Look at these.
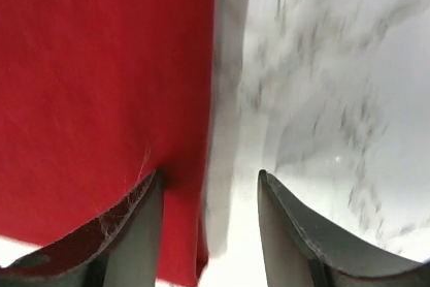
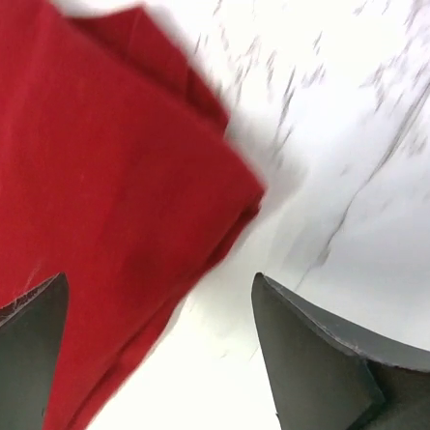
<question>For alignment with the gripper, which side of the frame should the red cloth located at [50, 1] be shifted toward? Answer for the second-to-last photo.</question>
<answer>right</answer>
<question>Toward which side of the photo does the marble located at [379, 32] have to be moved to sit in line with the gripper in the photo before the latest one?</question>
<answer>left</answer>
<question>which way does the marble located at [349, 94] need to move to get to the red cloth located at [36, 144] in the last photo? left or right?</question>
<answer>left</answer>
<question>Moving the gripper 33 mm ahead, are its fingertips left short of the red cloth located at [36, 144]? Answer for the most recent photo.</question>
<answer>yes</answer>
